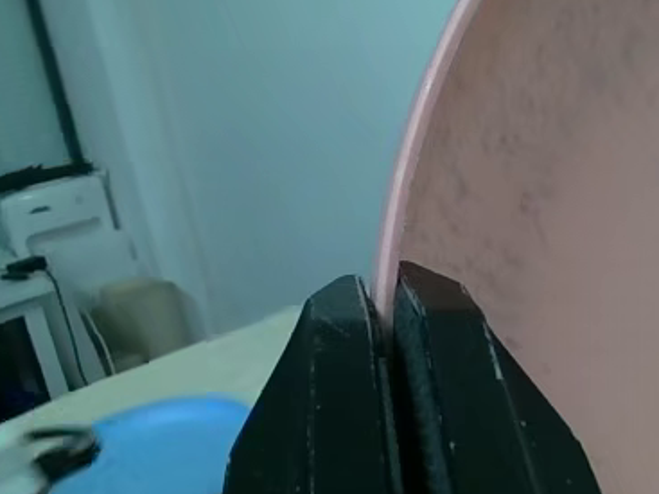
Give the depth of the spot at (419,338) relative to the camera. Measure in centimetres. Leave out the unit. 7.5
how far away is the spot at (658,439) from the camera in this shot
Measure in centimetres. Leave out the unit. 12.7
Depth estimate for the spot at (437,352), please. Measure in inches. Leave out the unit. 2.8
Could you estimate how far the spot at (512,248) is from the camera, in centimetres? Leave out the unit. 11.4
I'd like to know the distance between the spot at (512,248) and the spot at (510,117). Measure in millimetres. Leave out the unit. 21
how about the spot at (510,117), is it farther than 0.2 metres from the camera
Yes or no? no
